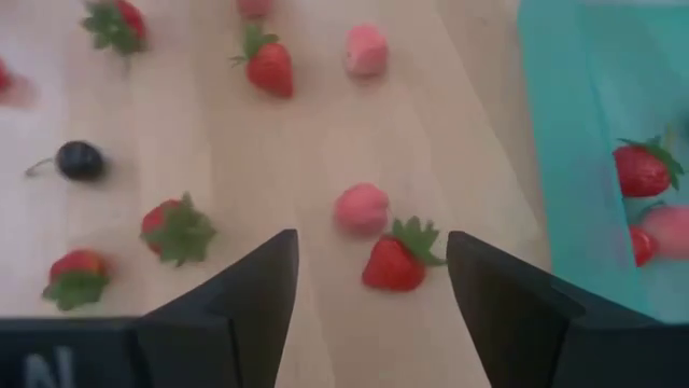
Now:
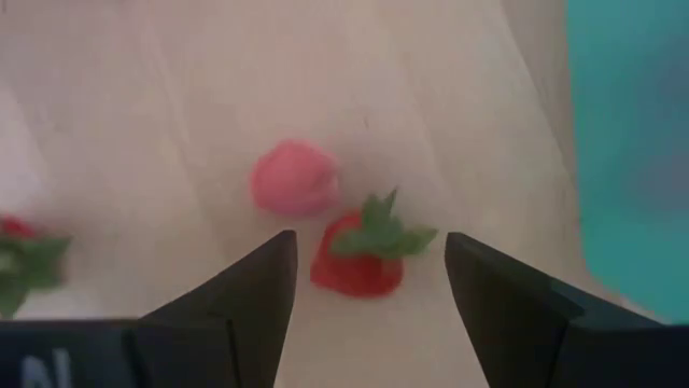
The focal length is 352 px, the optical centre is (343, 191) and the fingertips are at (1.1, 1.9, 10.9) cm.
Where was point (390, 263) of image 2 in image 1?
[416, 264]
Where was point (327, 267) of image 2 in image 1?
[375, 266]
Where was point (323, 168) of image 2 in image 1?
[382, 200]
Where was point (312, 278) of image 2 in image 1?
[362, 278]
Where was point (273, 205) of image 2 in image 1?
[349, 221]
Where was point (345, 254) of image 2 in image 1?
[385, 257]
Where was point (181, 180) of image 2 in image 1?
[289, 206]
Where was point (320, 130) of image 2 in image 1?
[379, 184]
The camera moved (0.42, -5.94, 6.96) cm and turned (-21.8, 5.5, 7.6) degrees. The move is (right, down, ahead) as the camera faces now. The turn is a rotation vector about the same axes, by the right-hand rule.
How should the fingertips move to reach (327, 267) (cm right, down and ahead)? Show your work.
In image 1: (375, 266)
Lens distortion: small
With the camera's turn undone = (375, 266) rotated by (21.8, -5.5, -7.6) degrees = (341, 128)
Disparity in y = 128 - 267 = -139 px
Pixels from centre = 128 - 191 = -63 px
Depth = (focal length * move down - pixels from centre * move ahead) / disparity = (352 * (-5.94) - (-63) * 6.96) / (-139) = (-2090.88 - (-438.48)) / (-139) = -1652.4 / (-139) = 11.9 cm
Right of the camera = (x - centre x) * depth / focal length = (327 - 343) * 11.9 / 352 = -0.5 cm
Down from the camera = (y - centre y) * depth / focal length = (267 - 191) * 11.9 / 352 = 2.6 cm
Offset = (right, down, depth) - fingertips = (-0.5, 2.6, 11.9) - (1.1, 1.9, 10.9) = (-1.6, 0.7, 1.0) cm
Between the fingers? maybe
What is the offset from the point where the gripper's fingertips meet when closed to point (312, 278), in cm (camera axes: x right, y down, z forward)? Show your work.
In image 1: (362, 278)
Lens distortion: small
With the camera's turn undone = (362, 278) rotated by (21.8, -5.5, -7.6) degrees = (330, 141)
Disparity in y = 141 - 278 = -137 px
Pixels from centre = 141 - 191 = -50 px
Depth = (focal length * move down - pixels from centre * move ahead) / disparity = (352 * (-5.94) - (-50) * 6.96) / (-137) = (-2090.88 - (-348)) / (-137) = -1742.88 / (-137) = 12.7 cm
Right of the camera = (x - centre x) * depth / focal length = (312 - 343) * 12.7 / 352 = -1.1 cm
Down from the camera = (y - centre y) * depth / focal length = (278 - 191) * 12.7 / 352 = 3.1 cm
Offset = (right, down, depth) - fingertips = (-1.1, 3.1, 12.7) - (1.1, 1.9, 10.9) = (-2.2, 1.2, 1.8) cm
Between the fingers? no
